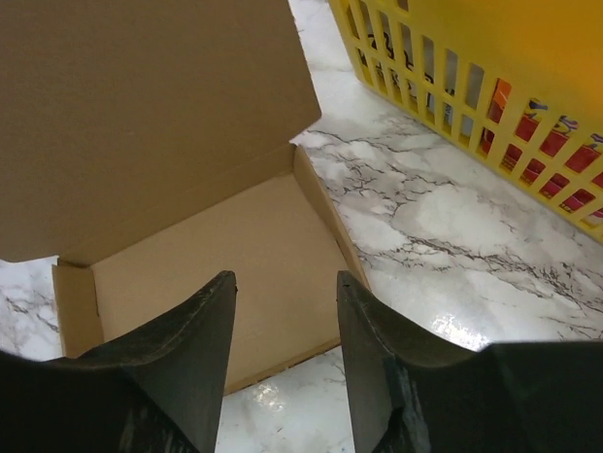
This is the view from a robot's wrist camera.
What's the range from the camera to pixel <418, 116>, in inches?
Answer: ~11.0 in
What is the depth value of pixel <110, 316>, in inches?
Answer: ~11.5 in
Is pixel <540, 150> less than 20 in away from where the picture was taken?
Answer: Yes
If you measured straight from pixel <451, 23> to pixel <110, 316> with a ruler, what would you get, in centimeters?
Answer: ~29.5 cm
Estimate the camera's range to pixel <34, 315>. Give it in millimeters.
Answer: ~333 mm
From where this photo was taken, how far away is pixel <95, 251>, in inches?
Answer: ~11.5 in
